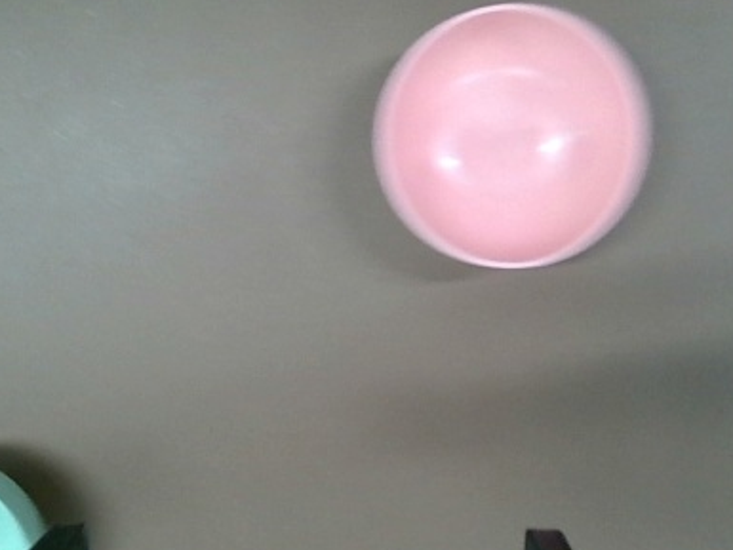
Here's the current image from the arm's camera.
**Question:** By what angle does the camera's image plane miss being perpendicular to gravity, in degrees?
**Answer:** 7 deg

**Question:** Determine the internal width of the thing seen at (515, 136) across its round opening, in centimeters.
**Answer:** 12.9 centimeters

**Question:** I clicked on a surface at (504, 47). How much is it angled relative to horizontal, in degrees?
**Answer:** 44 deg

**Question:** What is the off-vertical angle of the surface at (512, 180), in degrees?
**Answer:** 82 deg

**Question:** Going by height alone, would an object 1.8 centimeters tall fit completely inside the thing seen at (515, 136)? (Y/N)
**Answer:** Y

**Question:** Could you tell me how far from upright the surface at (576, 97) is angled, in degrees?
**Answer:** 48 deg

